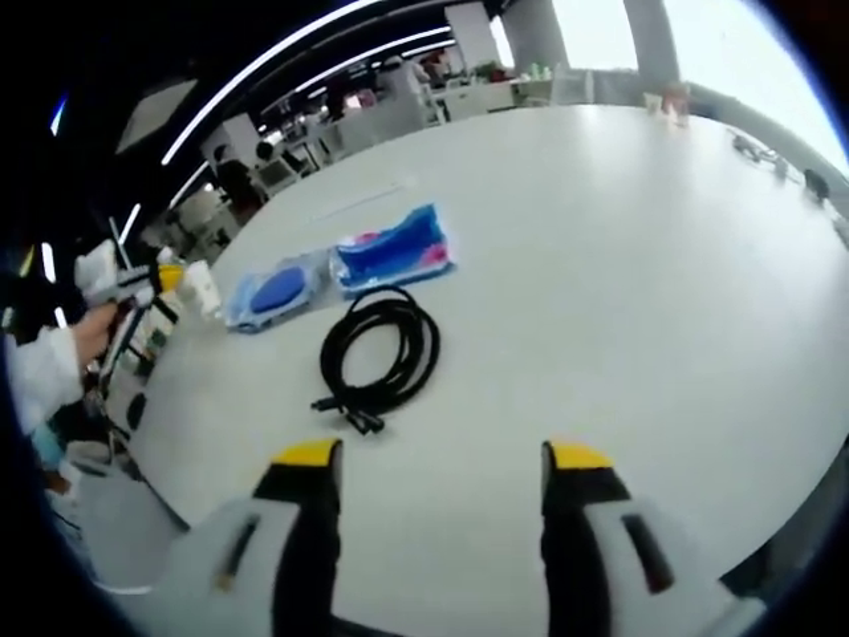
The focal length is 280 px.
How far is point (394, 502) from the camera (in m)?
0.147
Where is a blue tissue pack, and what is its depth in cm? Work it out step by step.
Location: (407, 252)
Edges: (331, 277), (445, 236)
Size in pixels = sqrt((445 - 331)^2 + (277 - 236)^2) = 121 px
Actual size: about 13.5 cm
Depth = focal length * actual size / size in pixels = 280 * 13.5 / 121 = 31.2 cm
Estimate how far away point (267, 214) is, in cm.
81.1
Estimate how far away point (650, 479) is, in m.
0.104
